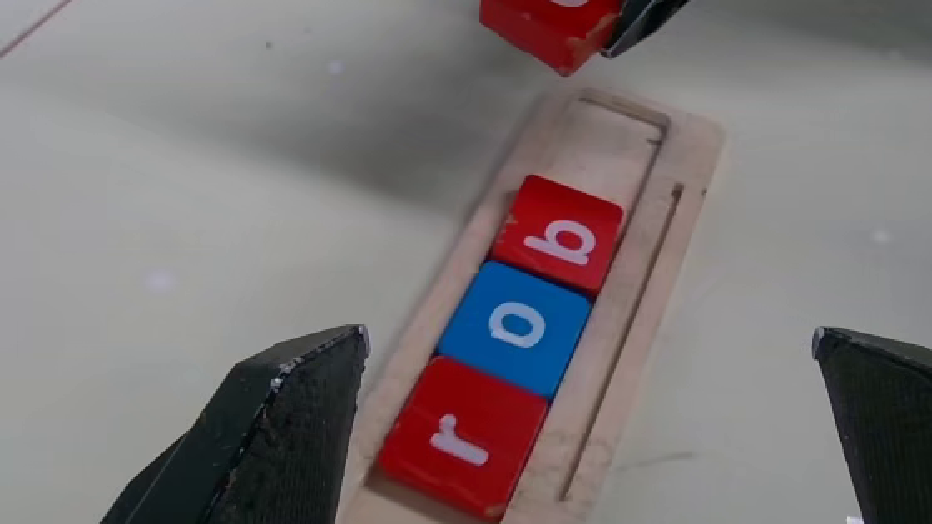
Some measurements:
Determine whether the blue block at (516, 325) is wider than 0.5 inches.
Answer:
yes
